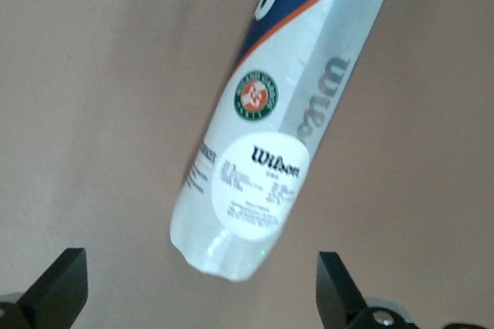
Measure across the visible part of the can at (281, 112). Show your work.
Actual size ≈ 6.9 cm
Opposite edges: (224, 87), (324, 132)
Size in pixels = √((324 − 224)² + (132 − 87)²) = 110 px
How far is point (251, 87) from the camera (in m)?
0.235
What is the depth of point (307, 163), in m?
0.252
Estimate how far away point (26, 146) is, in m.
0.280
